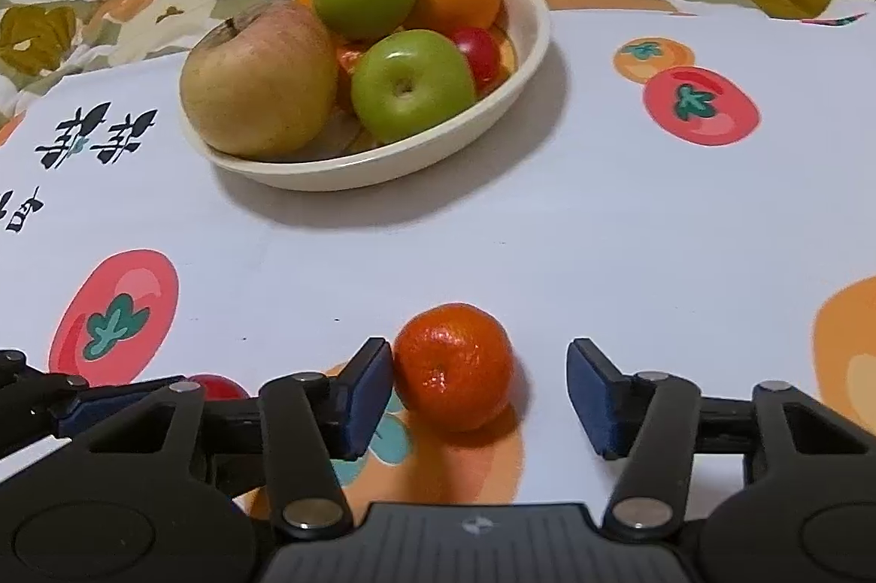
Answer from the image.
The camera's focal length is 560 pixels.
If I drag the red tomato located at x=698, y=107 straight toward the green apple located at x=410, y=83, which way does it move in the image, right or left?
left
If the mandarin located at x=452, y=357 drifted to the left in the image and the red tomato located at x=698, y=107 didn't move, would the two get closer horizontally?
no
In a re-render with exponential distance fog, which would show stronger contrast, the mandarin located at x=452, y=357 or the red tomato located at x=698, y=107?
the mandarin
If the items were numbered upward starting from the bottom of the picture, which of the green apple or the mandarin located at x=452, y=357 gets the smaller number?
the mandarin
Rebuilding this photo as paper cutout layers, should the red tomato located at x=698, y=107 be placed behind the mandarin located at x=452, y=357?
yes
